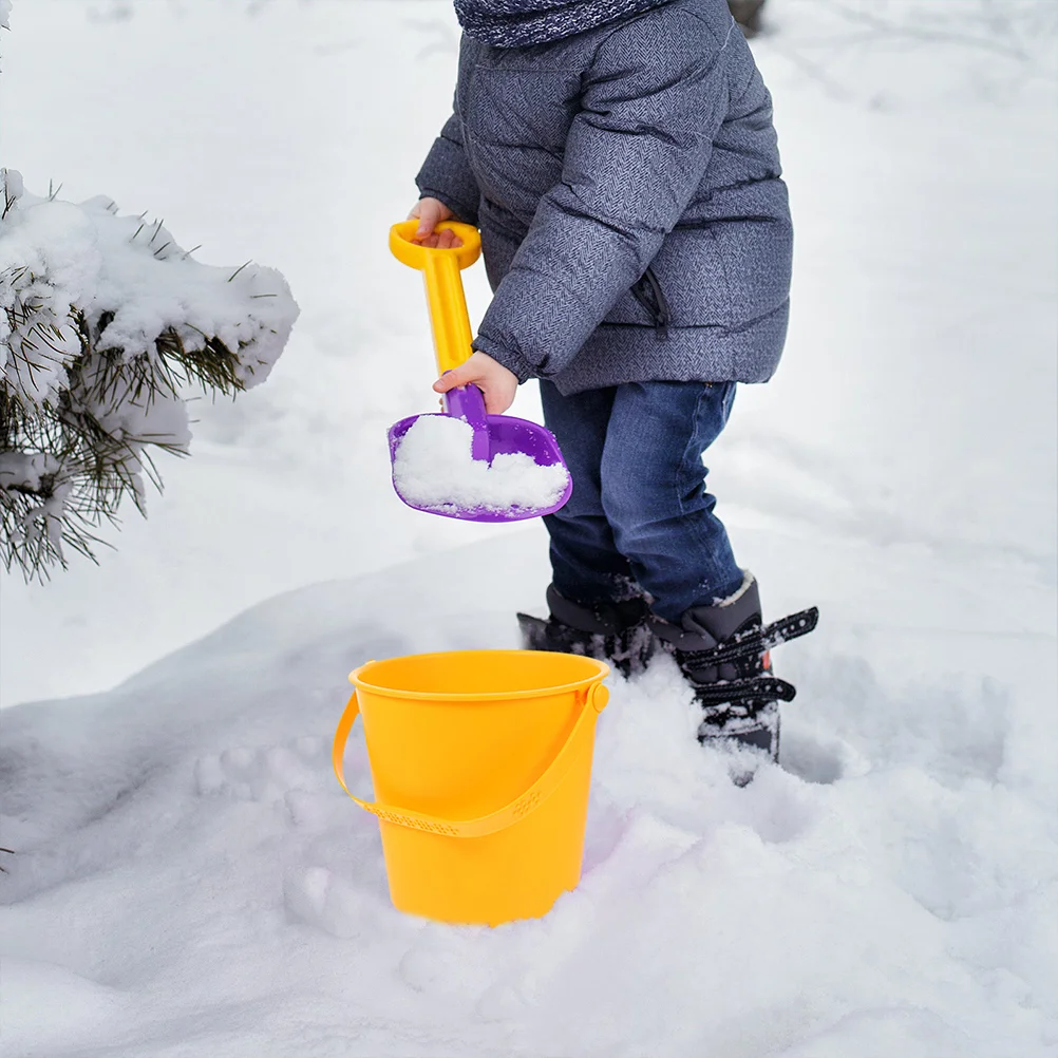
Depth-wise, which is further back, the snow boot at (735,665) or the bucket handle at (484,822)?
the snow boot
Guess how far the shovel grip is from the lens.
approx. 1.48 meters
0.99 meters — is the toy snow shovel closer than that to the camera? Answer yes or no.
no
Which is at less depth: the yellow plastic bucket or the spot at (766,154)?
the yellow plastic bucket
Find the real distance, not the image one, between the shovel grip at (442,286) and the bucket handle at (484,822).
approx. 0.47 meters
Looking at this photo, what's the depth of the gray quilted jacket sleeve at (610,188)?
approx. 1.39 meters
